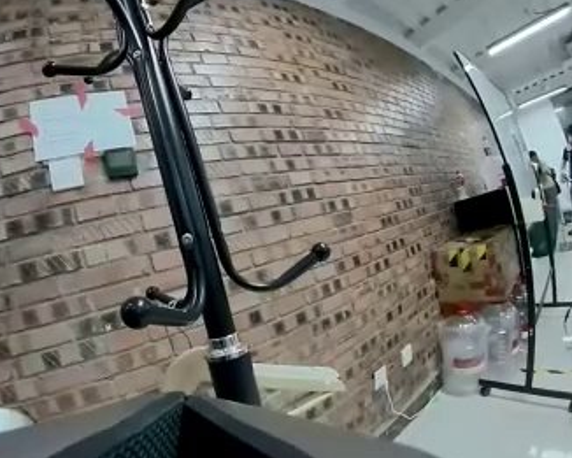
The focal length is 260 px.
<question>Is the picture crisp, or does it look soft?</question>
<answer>It looks somewhat soft, with fine details blurred.</answer>
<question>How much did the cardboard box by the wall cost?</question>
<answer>Can't tell from the photo.</answer>
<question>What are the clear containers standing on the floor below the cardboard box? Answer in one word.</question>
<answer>Bottles</answer>
<question>Measure the coat rack at (x=171, y=171) to the point at (x=425, y=343), straight line.</question>
<answer>1.571 metres.</answer>
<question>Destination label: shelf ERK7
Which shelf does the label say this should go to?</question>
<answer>Shelf ERK7</answer>
